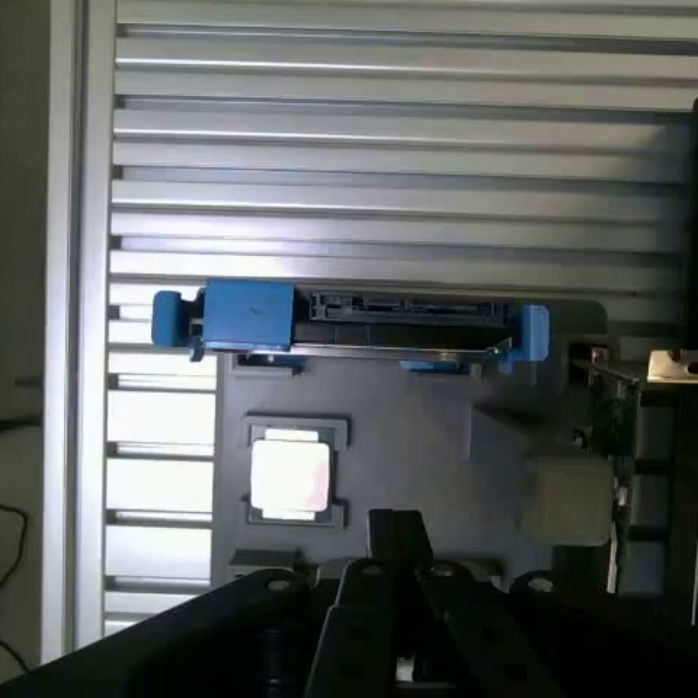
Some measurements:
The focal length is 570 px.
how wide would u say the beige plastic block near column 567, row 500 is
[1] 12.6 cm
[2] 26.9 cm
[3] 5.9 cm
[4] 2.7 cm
[4]
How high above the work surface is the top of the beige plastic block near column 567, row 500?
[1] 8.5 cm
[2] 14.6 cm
[2]
